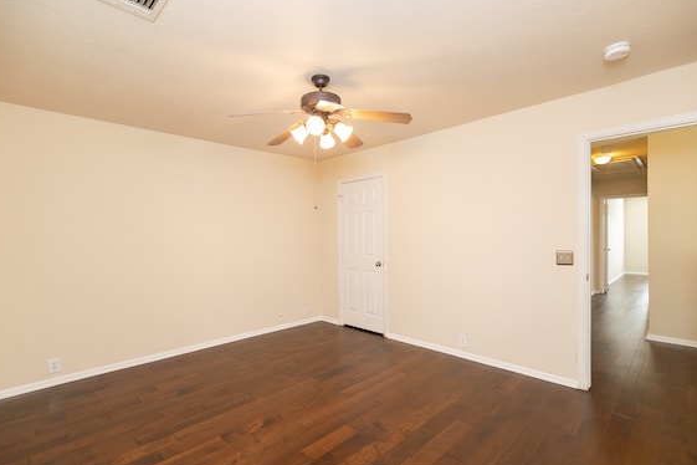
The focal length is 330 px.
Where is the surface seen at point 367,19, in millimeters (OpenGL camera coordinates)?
(99, 1171, -1835)

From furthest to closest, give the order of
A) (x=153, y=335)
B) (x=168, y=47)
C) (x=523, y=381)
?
1. (x=153, y=335)
2. (x=523, y=381)
3. (x=168, y=47)

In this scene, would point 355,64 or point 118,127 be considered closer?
point 355,64

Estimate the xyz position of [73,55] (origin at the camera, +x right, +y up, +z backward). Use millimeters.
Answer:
(-1789, 1148, -2125)

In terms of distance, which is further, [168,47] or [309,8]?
[168,47]

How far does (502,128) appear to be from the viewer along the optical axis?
3363 millimetres

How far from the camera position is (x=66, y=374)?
305cm

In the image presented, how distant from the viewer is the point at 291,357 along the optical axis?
12.1 feet

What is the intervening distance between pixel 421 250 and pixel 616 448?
242 centimetres

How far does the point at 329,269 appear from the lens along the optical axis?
5.21 m

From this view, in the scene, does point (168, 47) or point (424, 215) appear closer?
point (168, 47)

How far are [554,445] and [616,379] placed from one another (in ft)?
4.83

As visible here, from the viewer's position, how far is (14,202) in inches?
112

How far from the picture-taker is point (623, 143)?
4481mm

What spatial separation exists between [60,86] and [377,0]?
2.55 meters

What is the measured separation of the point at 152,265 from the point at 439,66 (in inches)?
137

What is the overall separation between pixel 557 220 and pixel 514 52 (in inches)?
61.9

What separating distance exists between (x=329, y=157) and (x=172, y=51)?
10.2 ft

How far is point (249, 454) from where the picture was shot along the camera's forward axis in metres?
2.04

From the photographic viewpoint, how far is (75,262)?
3.14 metres

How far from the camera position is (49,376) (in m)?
2.97

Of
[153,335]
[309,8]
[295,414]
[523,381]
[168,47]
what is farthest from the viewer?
[153,335]

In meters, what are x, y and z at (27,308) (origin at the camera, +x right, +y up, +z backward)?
(-2.91, -0.70, -2.89)
